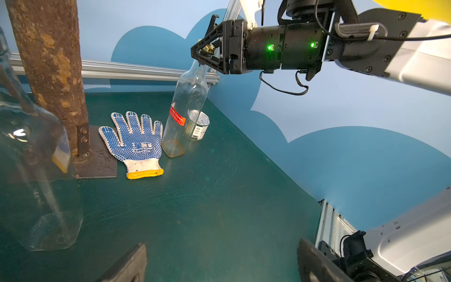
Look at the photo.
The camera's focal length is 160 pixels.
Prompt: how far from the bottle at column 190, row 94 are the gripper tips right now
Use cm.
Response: Right now, the bottle at column 190, row 94 is 27.9 cm from the gripper tips.

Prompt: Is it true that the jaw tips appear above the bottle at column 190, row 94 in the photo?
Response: No.

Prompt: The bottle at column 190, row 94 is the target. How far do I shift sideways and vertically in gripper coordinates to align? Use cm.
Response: In the gripper frame, pointing the fingers straight at the bottle at column 190, row 94 calls for a shift of 6.4 cm to the left and 4.4 cm up.

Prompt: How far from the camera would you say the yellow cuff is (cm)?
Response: The yellow cuff lies at roughly 33.1 cm from the camera.

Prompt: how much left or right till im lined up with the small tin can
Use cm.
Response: Relative to the jaws, the side-to-side position of the small tin can is 5.9 cm to the left.

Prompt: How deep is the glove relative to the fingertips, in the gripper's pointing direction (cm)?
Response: Projected onto the approach axis, the distance from the fingertips to the glove comes to 27.2 cm.

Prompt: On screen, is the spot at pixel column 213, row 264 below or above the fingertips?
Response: In the image, the spot at pixel column 213, row 264 is below the fingertips.

